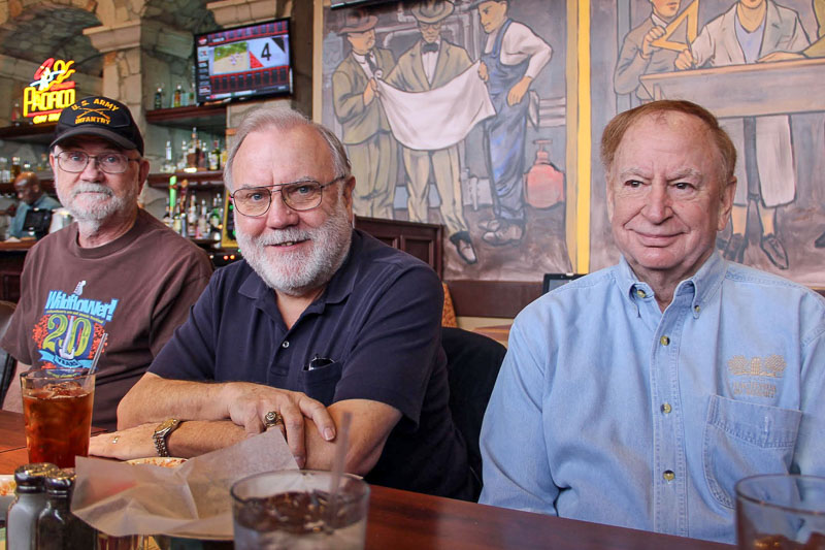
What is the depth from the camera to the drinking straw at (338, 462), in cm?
55.8
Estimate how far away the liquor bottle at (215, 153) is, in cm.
692.6
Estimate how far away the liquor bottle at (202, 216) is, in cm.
684.8
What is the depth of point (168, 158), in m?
7.338
